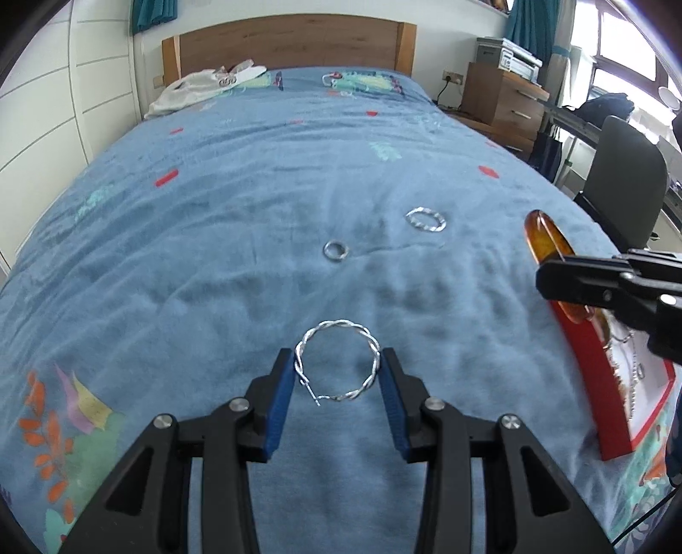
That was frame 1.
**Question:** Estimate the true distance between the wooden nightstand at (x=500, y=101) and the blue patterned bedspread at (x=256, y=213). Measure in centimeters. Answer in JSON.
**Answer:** {"result_cm": 175.0}

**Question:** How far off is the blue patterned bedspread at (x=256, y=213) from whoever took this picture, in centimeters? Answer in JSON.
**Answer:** {"result_cm": 25.1}

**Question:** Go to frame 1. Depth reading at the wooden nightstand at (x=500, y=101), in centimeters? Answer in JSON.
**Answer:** {"result_cm": 114.6}

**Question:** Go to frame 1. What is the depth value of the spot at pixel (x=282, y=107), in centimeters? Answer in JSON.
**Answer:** {"result_cm": 63.4}

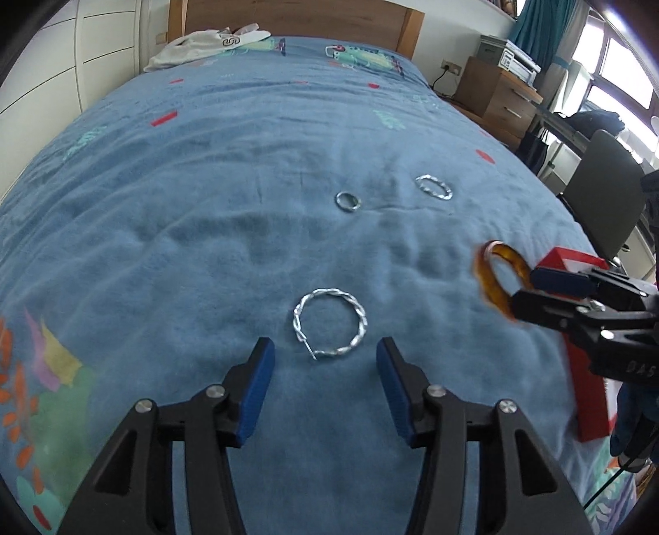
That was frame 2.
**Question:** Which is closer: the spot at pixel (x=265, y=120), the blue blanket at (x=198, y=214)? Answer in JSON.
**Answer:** {"result": "blue blanket at (x=198, y=214)"}

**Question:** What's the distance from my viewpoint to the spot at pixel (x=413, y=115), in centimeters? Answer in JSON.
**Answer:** {"result_cm": 42.5}

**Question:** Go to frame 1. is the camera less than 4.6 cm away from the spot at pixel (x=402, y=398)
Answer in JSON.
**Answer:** {"result": false}

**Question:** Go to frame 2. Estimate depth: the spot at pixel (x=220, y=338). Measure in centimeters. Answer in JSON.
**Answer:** {"result_cm": 12.0}

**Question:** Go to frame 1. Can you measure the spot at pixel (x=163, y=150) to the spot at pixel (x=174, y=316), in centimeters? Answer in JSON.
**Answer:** {"result_cm": 46.5}

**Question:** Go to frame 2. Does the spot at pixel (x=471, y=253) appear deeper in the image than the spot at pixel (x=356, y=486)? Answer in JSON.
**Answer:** {"result": true}

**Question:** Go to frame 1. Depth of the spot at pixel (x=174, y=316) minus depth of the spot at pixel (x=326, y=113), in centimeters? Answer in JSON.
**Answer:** {"result_cm": -42.2}

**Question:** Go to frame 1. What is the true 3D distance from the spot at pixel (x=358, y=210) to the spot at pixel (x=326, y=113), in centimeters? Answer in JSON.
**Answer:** {"result_cm": 48.9}

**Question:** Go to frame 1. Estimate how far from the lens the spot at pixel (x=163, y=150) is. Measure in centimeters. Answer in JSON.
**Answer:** {"result_cm": 41.6}

